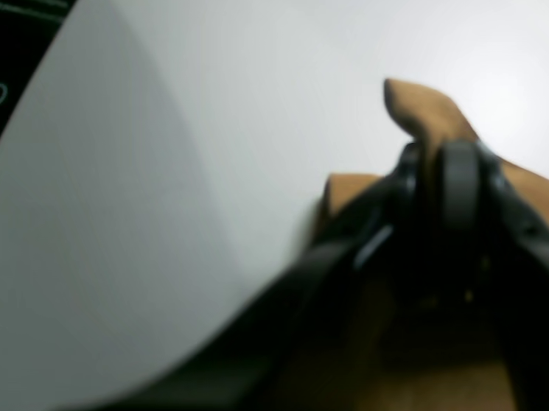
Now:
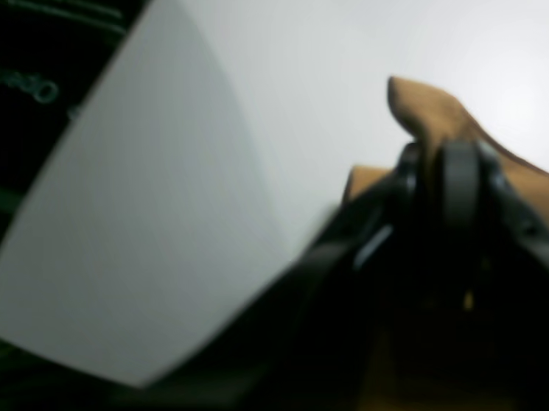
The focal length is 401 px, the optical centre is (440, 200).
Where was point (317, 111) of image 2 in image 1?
[283, 118]
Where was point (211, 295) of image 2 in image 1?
[169, 331]
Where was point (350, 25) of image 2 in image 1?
[316, 21]
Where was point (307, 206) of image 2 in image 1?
[275, 225]
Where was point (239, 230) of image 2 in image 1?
[199, 255]
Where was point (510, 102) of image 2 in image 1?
[494, 101]
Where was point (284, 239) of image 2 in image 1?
[250, 263]
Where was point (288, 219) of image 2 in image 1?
[254, 241]
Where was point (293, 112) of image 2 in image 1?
[256, 120]
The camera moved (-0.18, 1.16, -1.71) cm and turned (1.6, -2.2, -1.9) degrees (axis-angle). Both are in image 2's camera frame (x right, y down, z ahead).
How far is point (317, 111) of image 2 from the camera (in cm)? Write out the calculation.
Same point in image 1: (283, 118)
Lens distortion: small
With the camera's turn undone = (283, 118) rotated by (-1.6, 2.2, 1.9) degrees = (304, 126)
Disparity in y = 126 − 111 = 15 px
Pixels from centre = 126 − 200 = -74 px
Depth = (focal length × move down − pixels from centre × move ahead) ÷ disparity = (401 × 1.16 − (-74) × (-1.71)) ÷ 15 = (465.16 − 126.54) ÷ 15 = 338.62 ÷ 15 = 22.6 cm
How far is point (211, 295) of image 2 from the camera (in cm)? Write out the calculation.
Same point in image 1: (169, 331)
Lens distortion: small
With the camera's turn undone = (169, 331) rotated by (-1.6, 2.2, 1.9) degrees = (184, 331)
Disparity in y = 331 − 295 = 36 px
Pixels from centre = 331 − 200 = 131 px
Depth = (focal length × move down − pixels from centre × move ahead) ÷ disparity = (401 × 1.16 − 131 × (-1.71)) ÷ 36 = (465.16 − (-224.01)) ÷ 36 = 689.17 ÷ 36 = 19.1 cm
